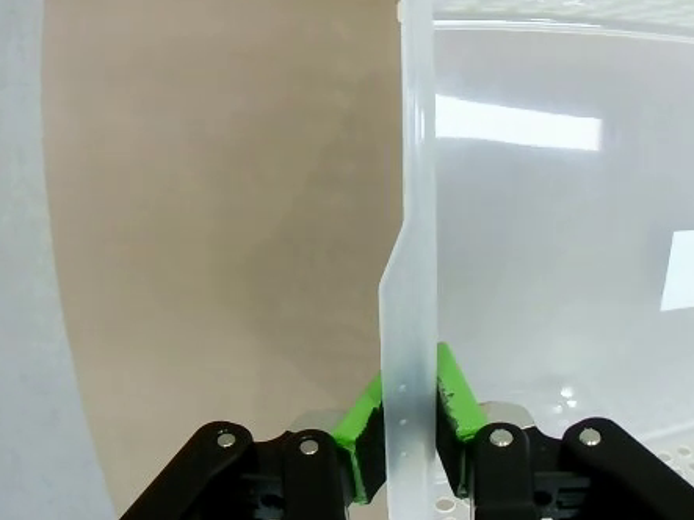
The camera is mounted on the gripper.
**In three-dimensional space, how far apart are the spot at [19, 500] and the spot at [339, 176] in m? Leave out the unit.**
0.267

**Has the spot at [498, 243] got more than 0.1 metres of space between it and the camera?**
yep

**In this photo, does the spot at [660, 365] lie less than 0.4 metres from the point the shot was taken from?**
yep

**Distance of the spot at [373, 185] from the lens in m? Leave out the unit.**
0.203

